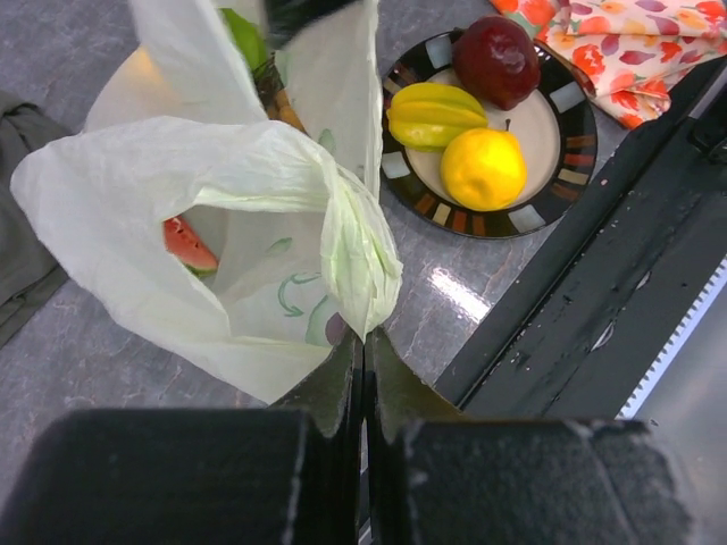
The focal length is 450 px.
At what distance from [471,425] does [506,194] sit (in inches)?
15.21

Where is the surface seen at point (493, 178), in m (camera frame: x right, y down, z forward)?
(0.107, -0.082, 0.384)

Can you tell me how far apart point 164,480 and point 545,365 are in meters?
0.43

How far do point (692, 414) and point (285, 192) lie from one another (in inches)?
17.84

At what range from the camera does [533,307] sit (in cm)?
43.3

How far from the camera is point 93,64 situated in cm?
45.5

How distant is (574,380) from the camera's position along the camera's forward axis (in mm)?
413

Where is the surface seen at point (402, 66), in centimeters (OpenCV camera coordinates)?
(3.3, -20.7, 44.2)

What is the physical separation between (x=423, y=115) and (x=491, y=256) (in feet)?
0.49

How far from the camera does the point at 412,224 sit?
1.434 feet

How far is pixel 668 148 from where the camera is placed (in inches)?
18.34

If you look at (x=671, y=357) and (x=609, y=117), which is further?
(x=609, y=117)

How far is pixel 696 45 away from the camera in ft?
1.50

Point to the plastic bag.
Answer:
[206, 170]

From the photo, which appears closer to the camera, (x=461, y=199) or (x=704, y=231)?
(x=461, y=199)

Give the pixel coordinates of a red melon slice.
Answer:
[187,243]

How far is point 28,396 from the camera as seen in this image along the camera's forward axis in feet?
1.29

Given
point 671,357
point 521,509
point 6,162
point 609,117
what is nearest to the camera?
point 521,509

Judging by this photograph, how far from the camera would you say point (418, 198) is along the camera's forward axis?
0.42m
